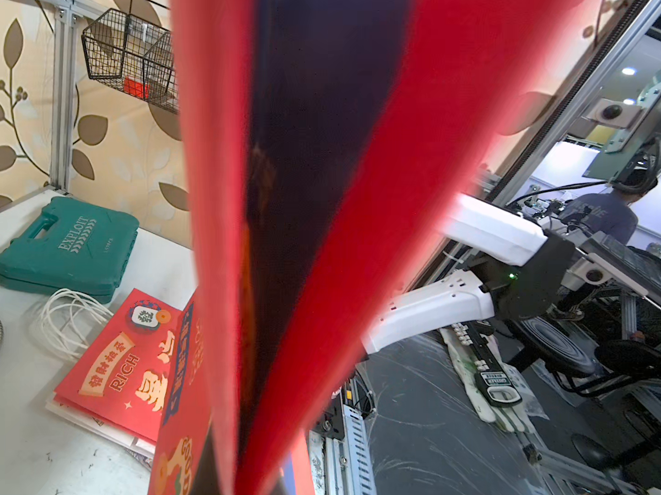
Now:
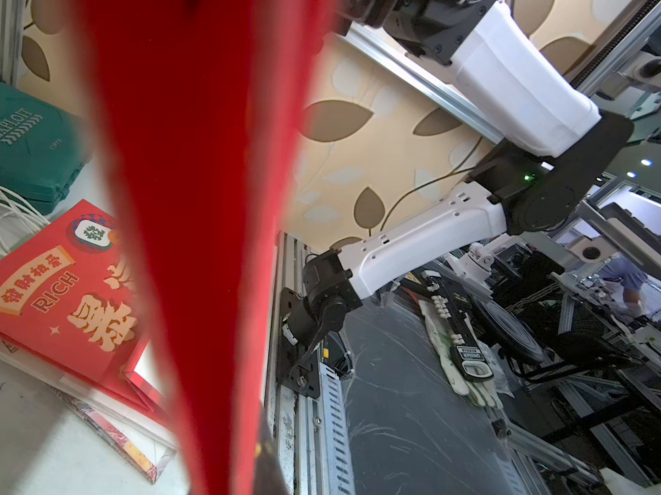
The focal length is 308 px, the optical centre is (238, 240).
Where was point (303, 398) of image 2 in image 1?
[330, 440]
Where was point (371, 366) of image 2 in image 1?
[393, 403]
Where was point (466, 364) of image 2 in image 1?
[492, 390]
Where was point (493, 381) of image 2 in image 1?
[523, 404]
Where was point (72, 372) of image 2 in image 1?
[143, 437]
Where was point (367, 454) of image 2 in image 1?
[392, 488]
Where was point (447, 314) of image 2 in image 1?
[468, 341]
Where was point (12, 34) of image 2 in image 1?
[64, 149]
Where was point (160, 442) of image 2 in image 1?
hidden
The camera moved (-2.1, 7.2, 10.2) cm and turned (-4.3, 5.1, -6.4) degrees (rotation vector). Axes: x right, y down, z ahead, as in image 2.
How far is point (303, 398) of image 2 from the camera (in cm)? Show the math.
Match in image 1: (330, 440)
Lens distortion: small, but non-square pixels can throw off triangulation
Depth ≈ 43.6 cm
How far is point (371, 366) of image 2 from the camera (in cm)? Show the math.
Match in image 1: (393, 403)
Lens distortion: small, but non-square pixels can throw off triangulation
Depth ≈ 55.9 cm
